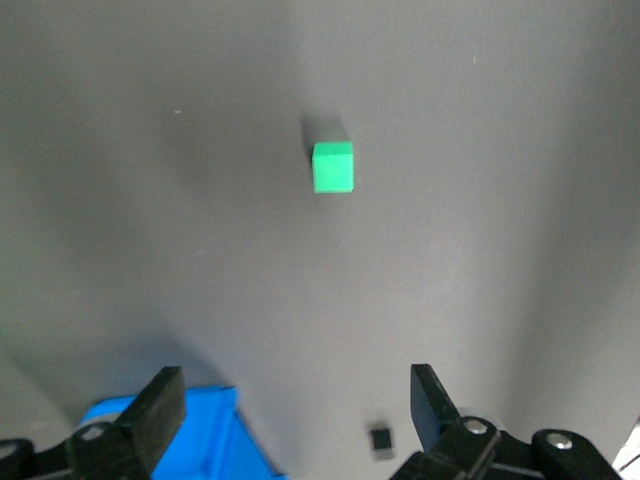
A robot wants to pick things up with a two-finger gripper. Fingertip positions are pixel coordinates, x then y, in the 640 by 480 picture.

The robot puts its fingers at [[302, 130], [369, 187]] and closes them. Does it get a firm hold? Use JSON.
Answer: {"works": true}

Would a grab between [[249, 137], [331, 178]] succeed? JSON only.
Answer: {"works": false, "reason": "finger_hits_object"}

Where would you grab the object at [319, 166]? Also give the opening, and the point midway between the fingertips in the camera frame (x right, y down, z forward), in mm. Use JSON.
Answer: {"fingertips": [[303, 164], [362, 162]], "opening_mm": 57, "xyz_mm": [9, -78, 373]}

